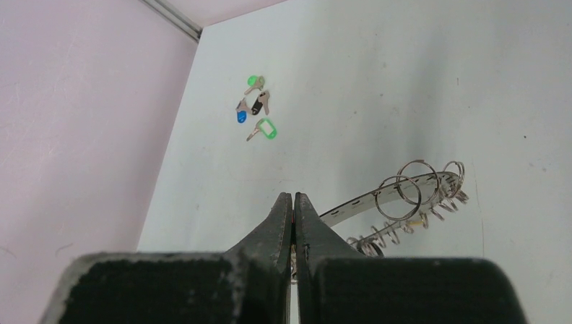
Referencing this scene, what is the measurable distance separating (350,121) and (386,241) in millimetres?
190

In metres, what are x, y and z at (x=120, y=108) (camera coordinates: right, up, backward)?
(-0.388, 0.127, -0.741)

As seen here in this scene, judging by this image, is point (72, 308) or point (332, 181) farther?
point (332, 181)

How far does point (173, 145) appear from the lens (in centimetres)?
74.9

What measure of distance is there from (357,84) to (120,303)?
504 mm

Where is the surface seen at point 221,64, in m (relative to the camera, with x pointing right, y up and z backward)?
(-0.151, 0.228, -0.735)

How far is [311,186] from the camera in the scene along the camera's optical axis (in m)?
0.491

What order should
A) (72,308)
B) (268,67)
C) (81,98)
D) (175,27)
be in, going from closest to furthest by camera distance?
(72,308) → (268,67) → (81,98) → (175,27)

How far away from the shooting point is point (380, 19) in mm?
508

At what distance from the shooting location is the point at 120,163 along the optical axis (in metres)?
0.747

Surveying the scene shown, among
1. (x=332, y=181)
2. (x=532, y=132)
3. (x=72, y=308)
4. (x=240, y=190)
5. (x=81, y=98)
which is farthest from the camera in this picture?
(x=81, y=98)

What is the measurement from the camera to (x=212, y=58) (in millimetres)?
762

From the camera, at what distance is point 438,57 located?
17.08 inches

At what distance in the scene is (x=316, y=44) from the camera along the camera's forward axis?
0.577 meters

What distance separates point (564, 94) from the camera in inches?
13.19

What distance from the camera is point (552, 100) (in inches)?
13.38

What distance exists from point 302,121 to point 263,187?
0.134m

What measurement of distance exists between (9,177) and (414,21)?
30.05 inches

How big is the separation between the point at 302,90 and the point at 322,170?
0.161 m

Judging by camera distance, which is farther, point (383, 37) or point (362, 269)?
point (383, 37)

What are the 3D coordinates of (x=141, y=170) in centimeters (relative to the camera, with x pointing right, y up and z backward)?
(-36.1, -2.1, -78.8)

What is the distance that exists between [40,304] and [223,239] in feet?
1.369

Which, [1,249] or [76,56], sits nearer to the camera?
[1,249]
